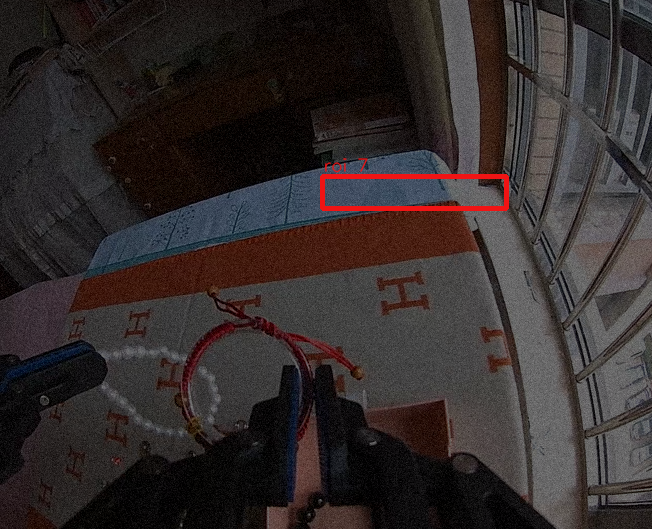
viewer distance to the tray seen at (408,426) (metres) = 0.222
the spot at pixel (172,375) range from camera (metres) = 0.316
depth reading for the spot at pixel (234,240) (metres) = 0.429
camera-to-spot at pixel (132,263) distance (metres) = 0.475
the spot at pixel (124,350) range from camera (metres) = 0.343
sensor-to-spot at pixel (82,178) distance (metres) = 1.071
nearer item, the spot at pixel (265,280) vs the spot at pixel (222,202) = spot at pixel (265,280)
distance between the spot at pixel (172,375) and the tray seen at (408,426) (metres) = 0.259
